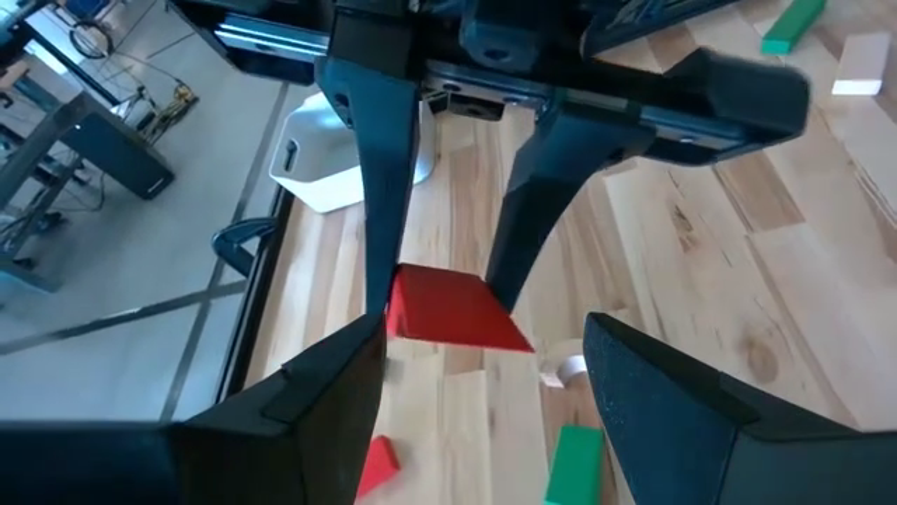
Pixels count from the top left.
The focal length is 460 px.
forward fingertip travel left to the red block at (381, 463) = 18.9 centimetres.
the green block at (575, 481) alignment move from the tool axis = 7.0 centimetres to the right and 18.5 centimetres down.
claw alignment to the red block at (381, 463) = 6.7 centimetres to the left and 22.5 centimetres down.
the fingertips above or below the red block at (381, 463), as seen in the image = Above.
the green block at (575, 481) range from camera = 29.7 centimetres.
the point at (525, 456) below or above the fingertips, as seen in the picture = Below.
